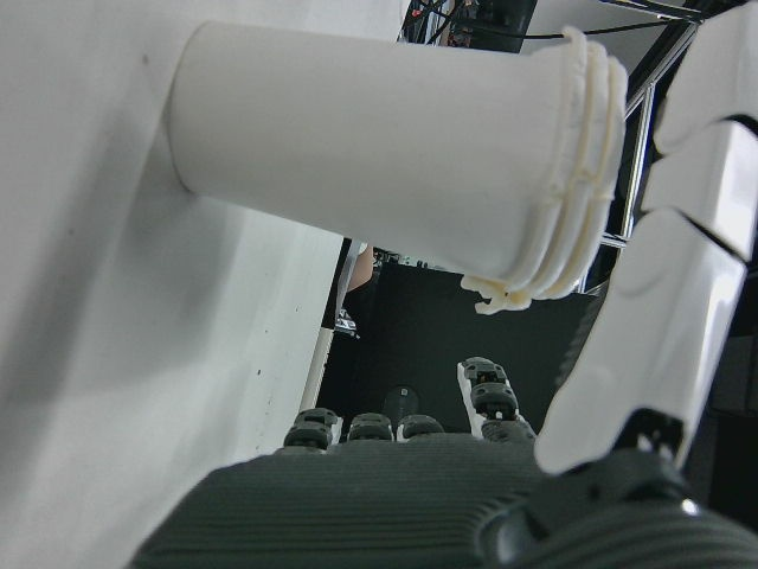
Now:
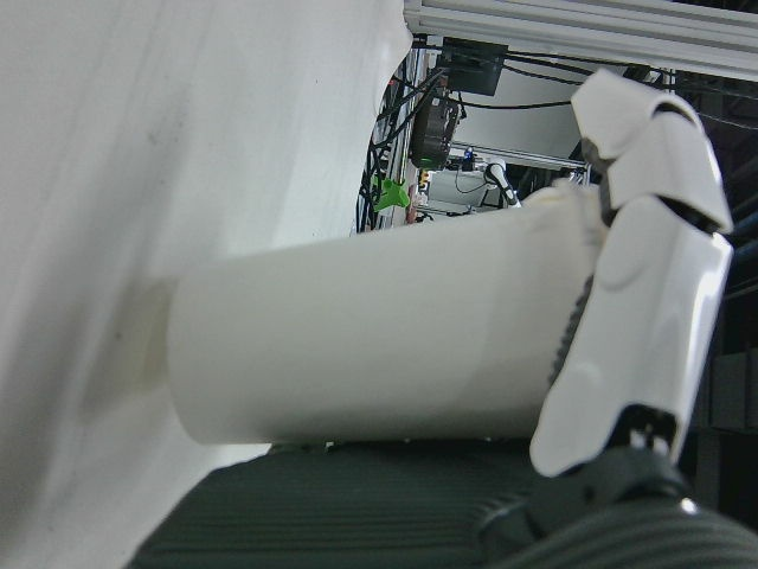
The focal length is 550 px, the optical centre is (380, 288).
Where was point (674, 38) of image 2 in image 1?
out of view
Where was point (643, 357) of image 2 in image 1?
moved
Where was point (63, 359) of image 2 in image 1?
[90, 45]
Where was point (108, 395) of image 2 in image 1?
[132, 126]
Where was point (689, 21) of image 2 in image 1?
out of view
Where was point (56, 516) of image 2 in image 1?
[75, 224]
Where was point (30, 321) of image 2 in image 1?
out of view
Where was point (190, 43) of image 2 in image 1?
out of view
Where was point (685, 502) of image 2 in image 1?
on the gripper
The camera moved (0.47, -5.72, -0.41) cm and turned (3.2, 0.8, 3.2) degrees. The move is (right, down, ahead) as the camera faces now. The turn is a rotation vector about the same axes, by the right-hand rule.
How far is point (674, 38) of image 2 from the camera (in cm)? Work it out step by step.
Match in image 1: out of view, so can't triangulate
Depth ≈ 56.1 cm
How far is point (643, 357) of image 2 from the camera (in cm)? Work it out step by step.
Match in image 1: it moved, so can't triangulate
Depth ≈ 8.3 cm
